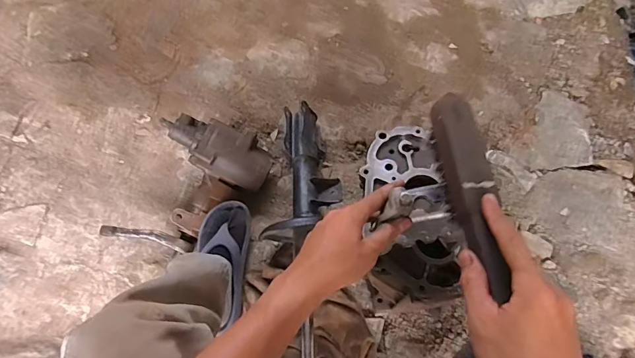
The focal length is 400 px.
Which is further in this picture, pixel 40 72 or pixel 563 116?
pixel 40 72

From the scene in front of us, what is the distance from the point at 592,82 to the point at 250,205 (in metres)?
0.89

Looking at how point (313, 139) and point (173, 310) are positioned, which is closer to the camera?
point (173, 310)

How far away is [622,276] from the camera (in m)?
0.81

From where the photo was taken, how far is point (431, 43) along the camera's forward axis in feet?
3.45

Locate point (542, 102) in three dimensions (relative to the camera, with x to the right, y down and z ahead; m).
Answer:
(0.526, -0.178, 0.944)

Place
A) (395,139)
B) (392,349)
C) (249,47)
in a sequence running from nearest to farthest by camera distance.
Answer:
1. (395,139)
2. (392,349)
3. (249,47)

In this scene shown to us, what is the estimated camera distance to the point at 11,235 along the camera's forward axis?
883 mm

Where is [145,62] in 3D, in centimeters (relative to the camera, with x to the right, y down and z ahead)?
(-45.5, -30.9, 107.2)

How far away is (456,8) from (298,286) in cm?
100.2

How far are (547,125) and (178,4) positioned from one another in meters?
1.00

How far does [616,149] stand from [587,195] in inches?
7.27

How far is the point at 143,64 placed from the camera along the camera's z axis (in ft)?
3.51

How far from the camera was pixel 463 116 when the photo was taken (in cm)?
36.6

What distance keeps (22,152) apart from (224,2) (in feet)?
2.11

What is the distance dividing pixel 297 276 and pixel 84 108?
35.64 inches

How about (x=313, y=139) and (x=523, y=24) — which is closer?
(x=313, y=139)

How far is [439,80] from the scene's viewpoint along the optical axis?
1.01 meters

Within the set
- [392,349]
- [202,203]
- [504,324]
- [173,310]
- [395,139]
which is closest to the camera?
[504,324]

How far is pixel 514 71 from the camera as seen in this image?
1.00 m

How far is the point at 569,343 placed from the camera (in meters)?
0.28

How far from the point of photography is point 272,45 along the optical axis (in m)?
1.06

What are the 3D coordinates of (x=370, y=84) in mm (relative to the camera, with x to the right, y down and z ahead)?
(132, -234, 1006)
